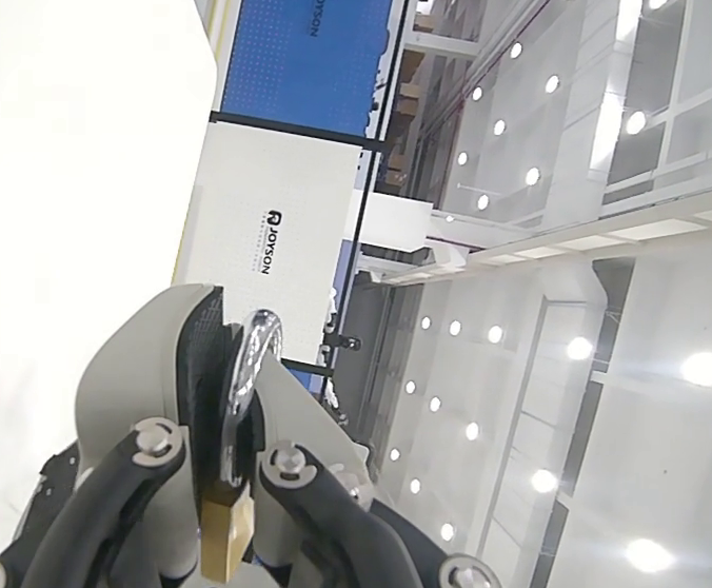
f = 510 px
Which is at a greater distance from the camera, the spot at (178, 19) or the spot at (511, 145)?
The spot at (511, 145) is more distant.

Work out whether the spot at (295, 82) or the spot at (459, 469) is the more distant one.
The spot at (459, 469) is the farther one.

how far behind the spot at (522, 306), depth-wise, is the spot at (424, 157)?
Looks like 130 cm.

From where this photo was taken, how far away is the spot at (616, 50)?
I'd say 584 cm.

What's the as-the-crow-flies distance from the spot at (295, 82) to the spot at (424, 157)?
Close to 500 cm.

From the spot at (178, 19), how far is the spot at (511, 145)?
My estimate is 718 cm.

